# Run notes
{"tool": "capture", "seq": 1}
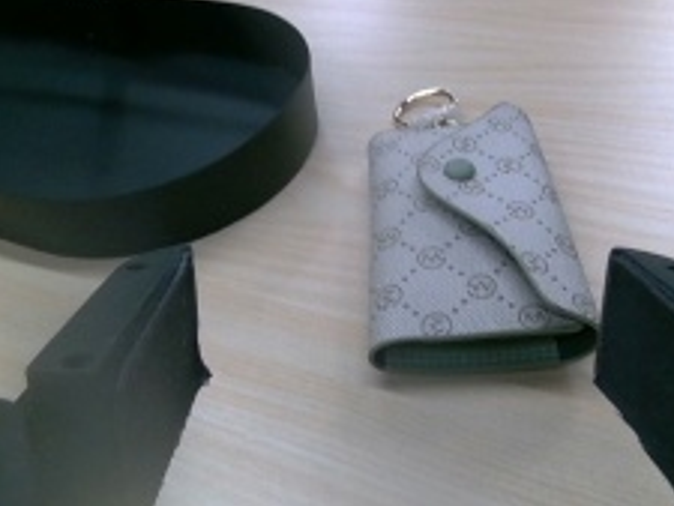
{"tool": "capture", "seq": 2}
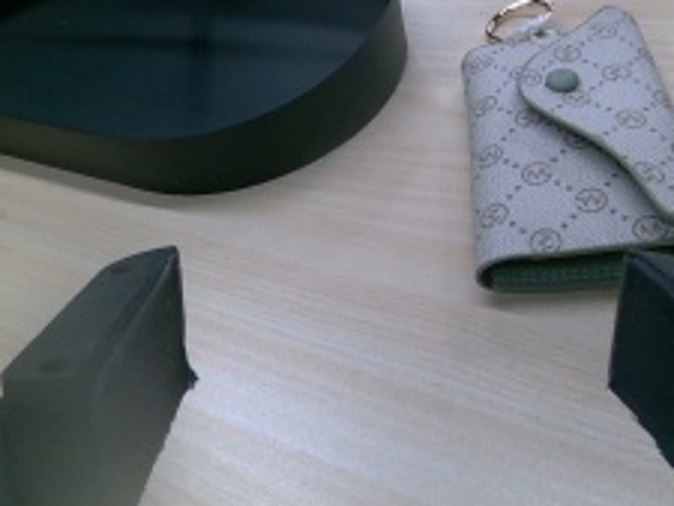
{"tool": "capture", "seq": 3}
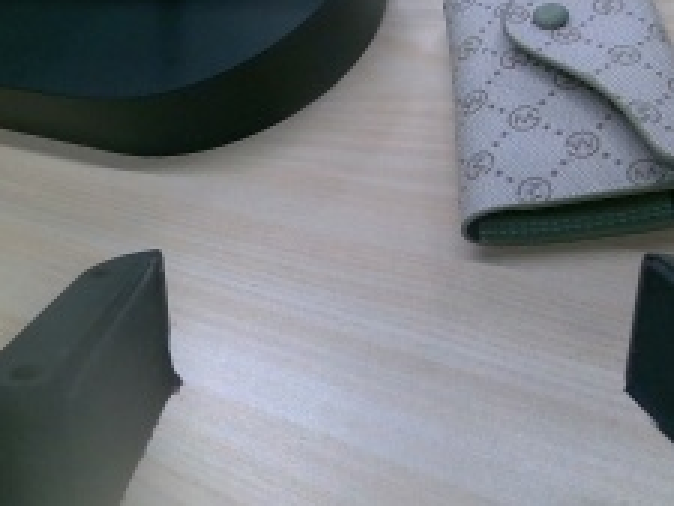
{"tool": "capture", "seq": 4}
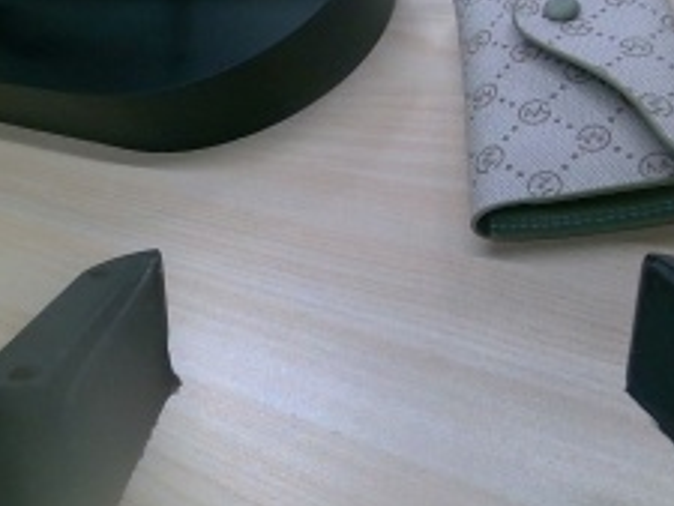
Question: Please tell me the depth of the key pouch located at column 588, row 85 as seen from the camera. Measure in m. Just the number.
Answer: 0.175

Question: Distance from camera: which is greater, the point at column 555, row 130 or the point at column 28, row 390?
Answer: point at column 555, row 130

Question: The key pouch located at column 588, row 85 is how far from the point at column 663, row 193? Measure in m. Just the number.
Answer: 0.035

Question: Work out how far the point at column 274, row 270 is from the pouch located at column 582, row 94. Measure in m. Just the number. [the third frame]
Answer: 0.101

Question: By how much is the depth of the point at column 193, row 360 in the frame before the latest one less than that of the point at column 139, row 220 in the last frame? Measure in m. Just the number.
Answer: 0.041

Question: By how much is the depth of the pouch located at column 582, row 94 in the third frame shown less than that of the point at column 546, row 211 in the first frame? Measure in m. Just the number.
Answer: 0.027

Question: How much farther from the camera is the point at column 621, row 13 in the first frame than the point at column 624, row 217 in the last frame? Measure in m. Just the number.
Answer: 0.167

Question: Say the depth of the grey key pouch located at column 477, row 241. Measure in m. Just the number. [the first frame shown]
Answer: 0.199

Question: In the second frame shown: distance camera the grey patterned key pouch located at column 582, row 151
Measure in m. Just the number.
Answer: 0.191

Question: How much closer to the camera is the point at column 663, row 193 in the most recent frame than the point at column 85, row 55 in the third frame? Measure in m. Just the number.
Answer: 0.129

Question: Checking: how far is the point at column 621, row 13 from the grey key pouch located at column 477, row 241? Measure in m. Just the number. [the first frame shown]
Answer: 0.212

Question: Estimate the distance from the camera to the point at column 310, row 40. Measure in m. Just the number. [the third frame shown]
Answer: 0.222

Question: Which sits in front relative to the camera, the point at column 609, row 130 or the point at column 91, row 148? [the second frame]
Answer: point at column 609, row 130

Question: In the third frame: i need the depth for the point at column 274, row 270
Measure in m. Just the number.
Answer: 0.198

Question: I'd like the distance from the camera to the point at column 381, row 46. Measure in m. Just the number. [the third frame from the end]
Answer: 0.251

